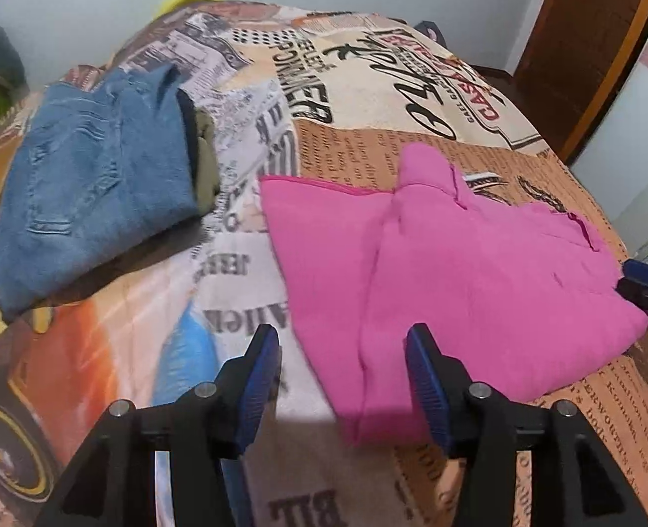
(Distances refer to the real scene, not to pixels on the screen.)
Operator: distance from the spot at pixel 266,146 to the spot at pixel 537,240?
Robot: I'd say 22.1 cm.
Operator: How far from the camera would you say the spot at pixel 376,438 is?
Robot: It's roughly 10.5 cm from the lens.
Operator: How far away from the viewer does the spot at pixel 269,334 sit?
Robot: 11.4 cm, roughly.
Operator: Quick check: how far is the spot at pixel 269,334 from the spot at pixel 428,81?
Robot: About 36.2 cm.
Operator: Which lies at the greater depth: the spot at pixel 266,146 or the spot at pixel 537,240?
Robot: The spot at pixel 266,146 is the farther one.
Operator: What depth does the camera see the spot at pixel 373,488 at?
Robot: Close to 9.6 cm.
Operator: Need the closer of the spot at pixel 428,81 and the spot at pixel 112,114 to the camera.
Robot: The spot at pixel 112,114 sits closer.
